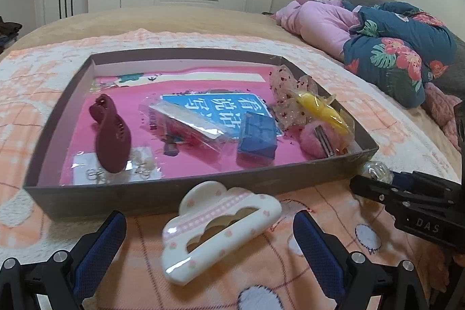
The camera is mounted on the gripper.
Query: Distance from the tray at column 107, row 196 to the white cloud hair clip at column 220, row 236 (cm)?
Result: 6.5 cm or so.
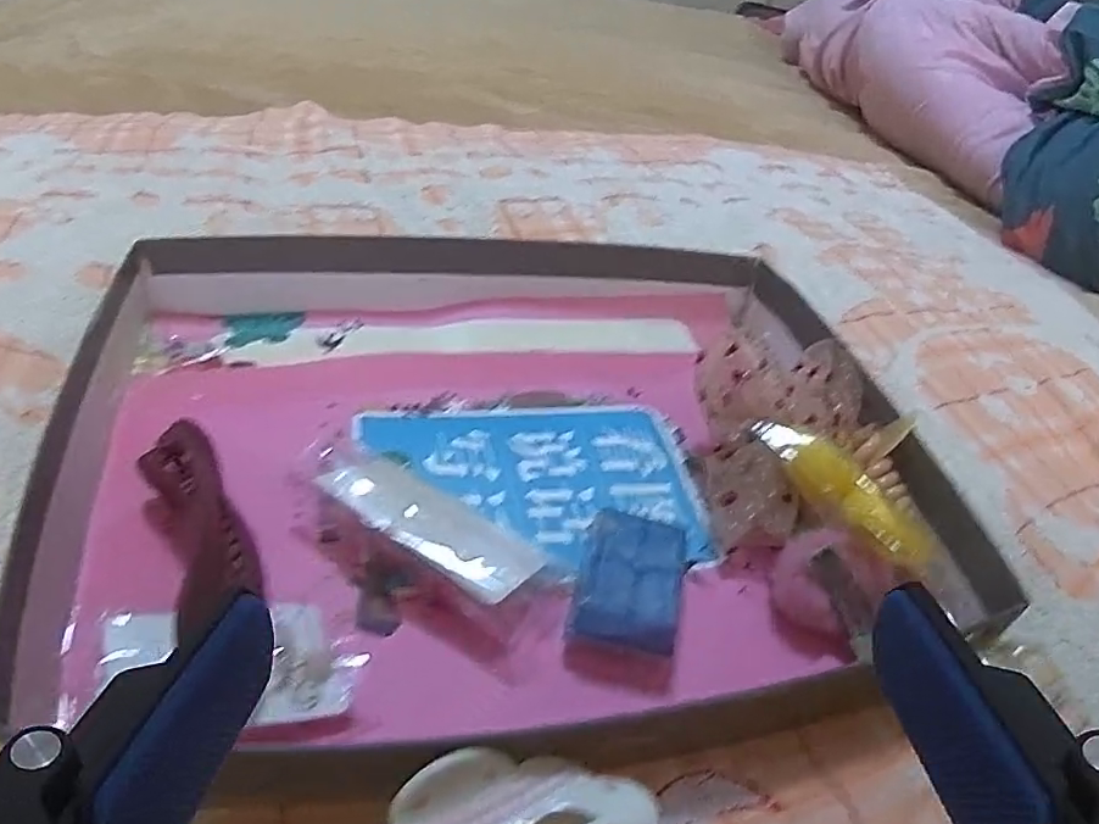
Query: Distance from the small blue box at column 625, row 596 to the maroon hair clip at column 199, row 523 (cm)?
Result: 12.2 cm or so.
